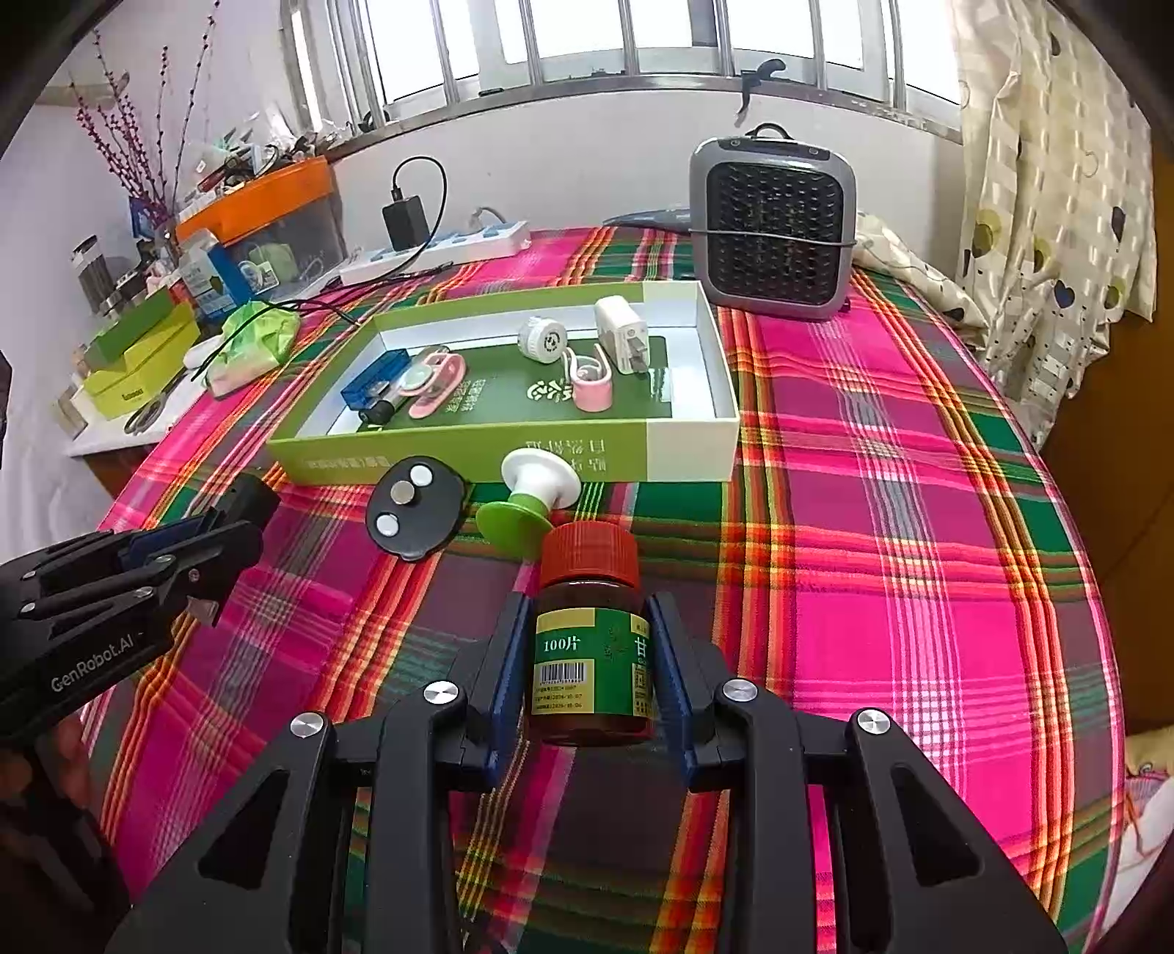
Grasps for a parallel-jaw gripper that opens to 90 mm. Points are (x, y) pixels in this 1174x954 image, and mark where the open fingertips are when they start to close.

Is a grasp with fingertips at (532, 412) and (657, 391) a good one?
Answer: Yes

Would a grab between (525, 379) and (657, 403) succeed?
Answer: Yes

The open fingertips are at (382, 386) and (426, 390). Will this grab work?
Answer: No

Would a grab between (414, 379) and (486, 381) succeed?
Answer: Yes

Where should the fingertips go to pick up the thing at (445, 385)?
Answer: [[392, 393], [474, 401]]

